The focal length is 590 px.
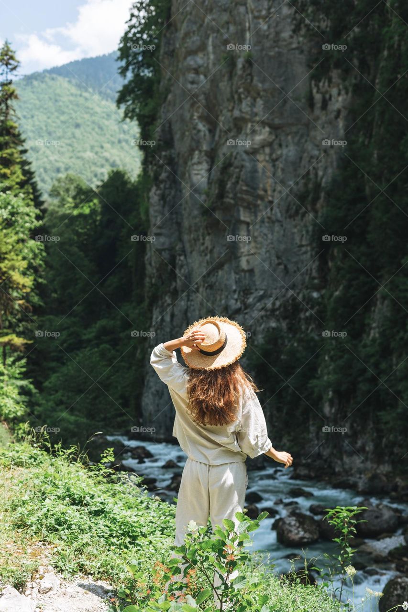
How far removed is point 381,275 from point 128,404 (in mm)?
17544

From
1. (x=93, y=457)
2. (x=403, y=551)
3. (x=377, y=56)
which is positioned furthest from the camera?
(x=377, y=56)

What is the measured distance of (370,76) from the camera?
20531mm

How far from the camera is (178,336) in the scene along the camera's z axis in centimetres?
2933

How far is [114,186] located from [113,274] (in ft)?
21.4

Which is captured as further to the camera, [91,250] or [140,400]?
[91,250]

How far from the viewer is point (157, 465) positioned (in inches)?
825

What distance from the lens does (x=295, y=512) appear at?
14.0 m

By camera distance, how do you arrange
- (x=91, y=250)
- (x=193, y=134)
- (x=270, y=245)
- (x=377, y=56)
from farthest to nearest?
1. (x=91, y=250)
2. (x=193, y=134)
3. (x=270, y=245)
4. (x=377, y=56)

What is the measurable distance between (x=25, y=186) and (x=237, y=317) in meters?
13.8

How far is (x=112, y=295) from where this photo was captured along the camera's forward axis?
4028 centimetres

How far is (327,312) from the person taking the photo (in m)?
20.3

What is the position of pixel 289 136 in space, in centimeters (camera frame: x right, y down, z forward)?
(344, -683, 2389)

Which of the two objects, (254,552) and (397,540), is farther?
(397,540)

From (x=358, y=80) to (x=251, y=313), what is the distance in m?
9.79

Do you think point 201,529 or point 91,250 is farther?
point 91,250

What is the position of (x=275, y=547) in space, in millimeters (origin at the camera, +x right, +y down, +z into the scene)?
(1535, 5172, 12656)

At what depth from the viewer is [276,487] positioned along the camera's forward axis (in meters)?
17.5

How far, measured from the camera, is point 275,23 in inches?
941

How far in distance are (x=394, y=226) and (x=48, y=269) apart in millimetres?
28682

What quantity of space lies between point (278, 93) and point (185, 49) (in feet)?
24.2

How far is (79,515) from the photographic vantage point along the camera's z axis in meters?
5.09

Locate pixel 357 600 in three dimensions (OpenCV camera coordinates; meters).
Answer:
(2.50, 4.80, 9.63)
